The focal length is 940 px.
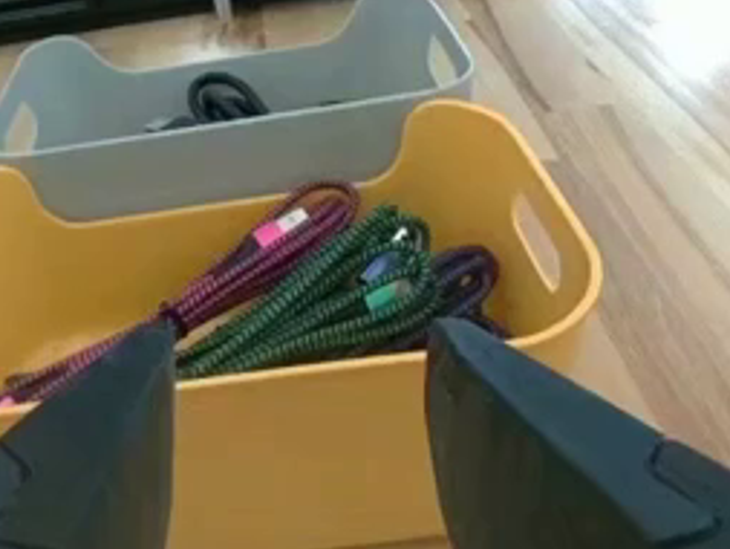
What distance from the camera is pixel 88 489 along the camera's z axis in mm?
65

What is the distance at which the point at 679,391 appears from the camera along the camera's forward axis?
32.5cm

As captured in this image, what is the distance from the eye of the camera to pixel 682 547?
65 mm

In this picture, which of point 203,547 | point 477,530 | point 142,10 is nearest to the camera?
point 477,530

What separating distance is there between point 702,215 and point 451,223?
12.7 cm

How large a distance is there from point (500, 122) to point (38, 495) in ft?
0.896

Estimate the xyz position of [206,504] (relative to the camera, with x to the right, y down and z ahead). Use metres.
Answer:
(-0.043, 0.061, 0.251)

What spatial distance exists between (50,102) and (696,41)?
0.368 m

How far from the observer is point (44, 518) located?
6.0 centimetres

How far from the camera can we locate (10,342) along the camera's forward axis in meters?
0.339

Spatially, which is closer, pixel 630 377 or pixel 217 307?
pixel 217 307

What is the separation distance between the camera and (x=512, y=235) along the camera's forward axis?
0.315 metres

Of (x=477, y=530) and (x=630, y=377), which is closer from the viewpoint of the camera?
(x=477, y=530)

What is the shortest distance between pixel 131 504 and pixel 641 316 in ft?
1.016

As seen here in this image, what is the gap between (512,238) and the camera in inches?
12.41

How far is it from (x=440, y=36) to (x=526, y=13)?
22.9 centimetres

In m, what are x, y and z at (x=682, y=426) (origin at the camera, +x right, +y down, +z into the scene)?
(0.097, 0.046, 0.313)

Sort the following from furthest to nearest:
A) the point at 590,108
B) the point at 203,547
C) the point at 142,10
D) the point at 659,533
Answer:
the point at 142,10, the point at 590,108, the point at 203,547, the point at 659,533

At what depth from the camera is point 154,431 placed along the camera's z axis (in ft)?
0.266

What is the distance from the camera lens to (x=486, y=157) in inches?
12.90

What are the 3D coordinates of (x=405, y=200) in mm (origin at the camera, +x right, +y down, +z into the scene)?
(14, -28, 352)

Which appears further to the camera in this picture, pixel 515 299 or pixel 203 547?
pixel 515 299

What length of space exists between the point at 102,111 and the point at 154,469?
1.340 ft
